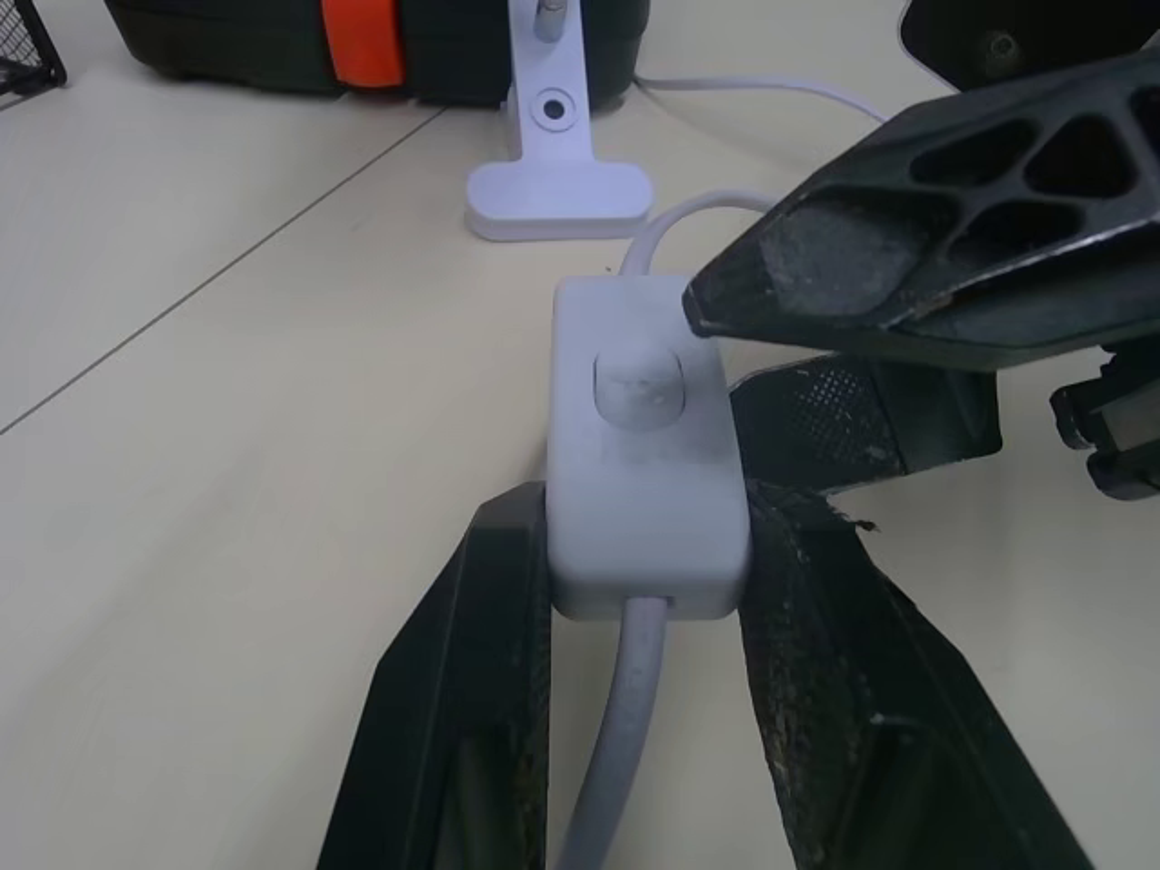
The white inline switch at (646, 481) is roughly 2 cm across.
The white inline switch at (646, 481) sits 8 cm from the camera.
